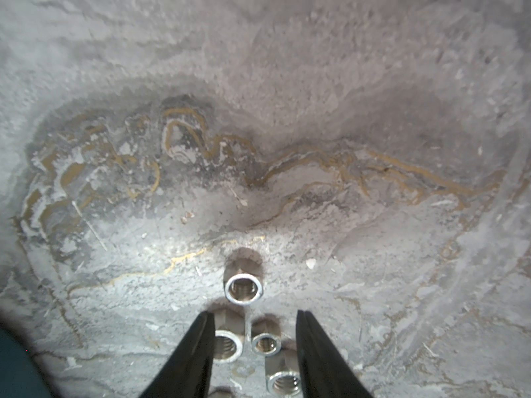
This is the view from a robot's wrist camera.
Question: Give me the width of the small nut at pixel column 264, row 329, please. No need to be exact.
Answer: 16 millimetres

